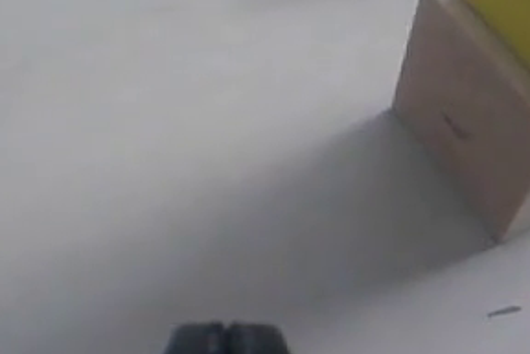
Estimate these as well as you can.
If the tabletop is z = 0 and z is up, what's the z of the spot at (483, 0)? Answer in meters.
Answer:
0.090 metres
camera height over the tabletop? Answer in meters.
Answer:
0.334 metres
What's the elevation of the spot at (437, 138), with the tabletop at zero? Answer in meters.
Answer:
0.016 metres
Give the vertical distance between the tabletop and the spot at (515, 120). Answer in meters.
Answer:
0.068 metres
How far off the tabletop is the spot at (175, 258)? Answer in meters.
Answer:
0.000 metres
